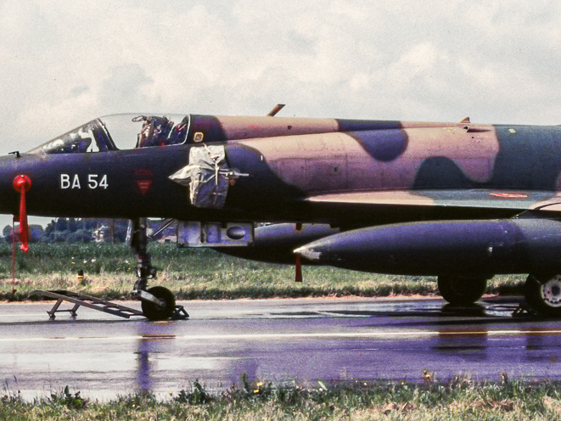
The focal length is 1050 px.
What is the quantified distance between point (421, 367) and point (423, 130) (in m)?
8.84

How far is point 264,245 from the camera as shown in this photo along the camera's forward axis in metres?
21.1

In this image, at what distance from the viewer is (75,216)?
18.0 metres

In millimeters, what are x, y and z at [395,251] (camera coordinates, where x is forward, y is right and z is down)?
(16526, 1820, 649)

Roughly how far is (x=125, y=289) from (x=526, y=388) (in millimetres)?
14415

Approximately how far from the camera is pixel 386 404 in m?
8.84

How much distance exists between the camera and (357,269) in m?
16.5

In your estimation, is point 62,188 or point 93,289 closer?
point 62,188

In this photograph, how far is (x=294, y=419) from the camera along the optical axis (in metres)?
8.12

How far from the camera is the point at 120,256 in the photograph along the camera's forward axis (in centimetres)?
3598

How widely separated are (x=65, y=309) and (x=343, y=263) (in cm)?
575

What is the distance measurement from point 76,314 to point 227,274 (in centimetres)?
1018

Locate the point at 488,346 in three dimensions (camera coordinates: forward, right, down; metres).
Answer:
(13.74, 2.74, 1.79)

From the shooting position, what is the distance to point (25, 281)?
24682mm

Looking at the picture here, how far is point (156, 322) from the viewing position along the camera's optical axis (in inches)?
662

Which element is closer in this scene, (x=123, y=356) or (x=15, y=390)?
(x=15, y=390)

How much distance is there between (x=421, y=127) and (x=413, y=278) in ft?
26.5

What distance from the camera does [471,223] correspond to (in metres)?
17.2

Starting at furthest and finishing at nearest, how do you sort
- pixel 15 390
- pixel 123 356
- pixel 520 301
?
1. pixel 520 301
2. pixel 123 356
3. pixel 15 390

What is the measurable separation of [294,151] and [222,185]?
150 cm

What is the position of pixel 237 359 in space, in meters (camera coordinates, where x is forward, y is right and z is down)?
(12.48, -0.51, 1.76)

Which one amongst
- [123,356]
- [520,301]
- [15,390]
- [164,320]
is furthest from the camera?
[520,301]

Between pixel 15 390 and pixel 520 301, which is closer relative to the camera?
pixel 15 390
